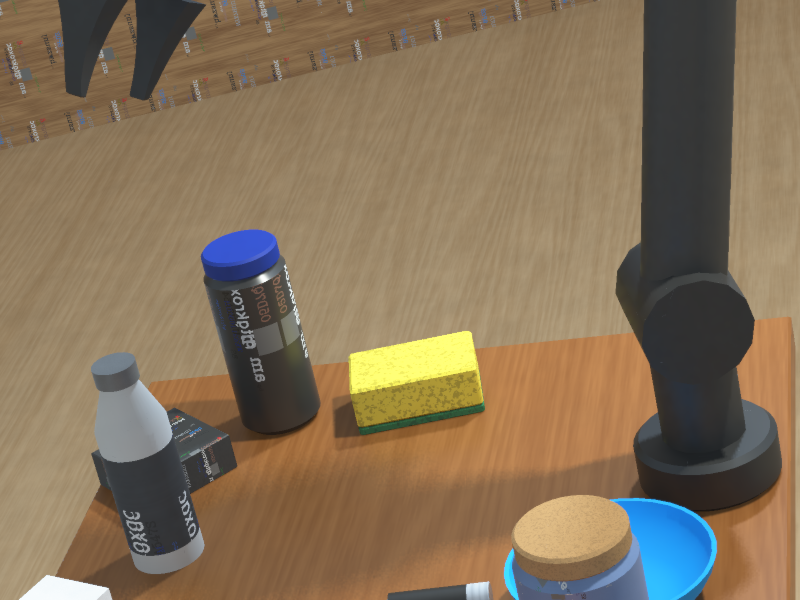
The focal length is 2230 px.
| distance camera to the sponge at (415, 383) (m) | 1.61 |
| farther from camera (the spot at (302, 473) vs the spot at (85, 463)) | spot at (85, 463) |
| the spot at (147, 407)–the jar at (260, 332) distance (m) | 0.16 |
| camera proximity the jar at (260, 332) vs the spot at (31, 212) | jar at (260, 332) |
| the sponge at (415, 383) to the spot at (31, 212) dist (m) | 2.59 |
